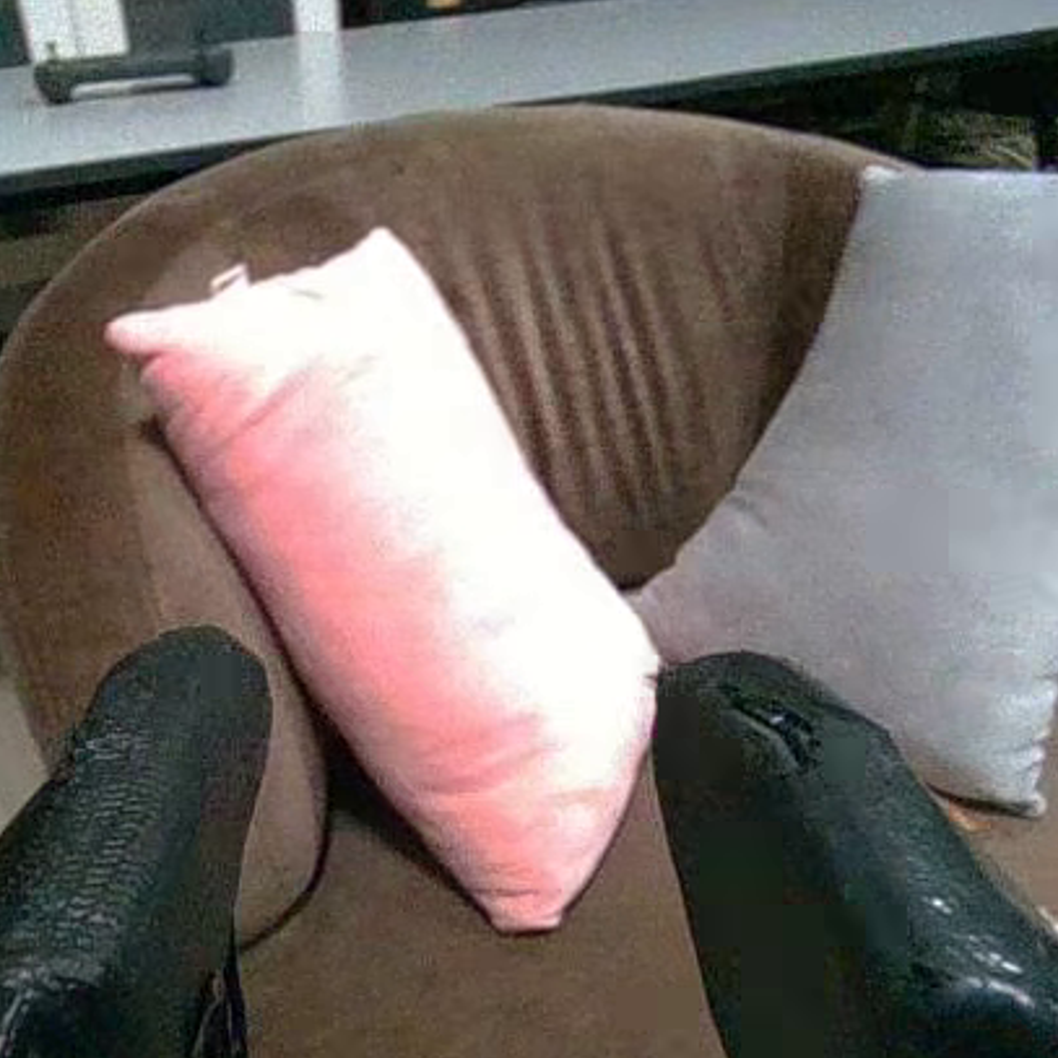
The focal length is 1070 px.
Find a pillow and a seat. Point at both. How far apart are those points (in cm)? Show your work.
Pillow: pixel (445, 614), depth ≈ 60.6 cm
Seat: pixel (630, 263), depth ≈ 87.1 cm
Difference in the image plane ≈ 33.2 cm
Depth difference = 87.1 - 60.6 = 26.5 cm
Total distance = sqrt(difference in the image plane^2 + depth difference^2) = sqrt(33.2^2 + 26.5^2) = 42.5 cm
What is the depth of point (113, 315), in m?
0.687
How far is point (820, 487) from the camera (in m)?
0.725
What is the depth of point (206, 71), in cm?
114.0
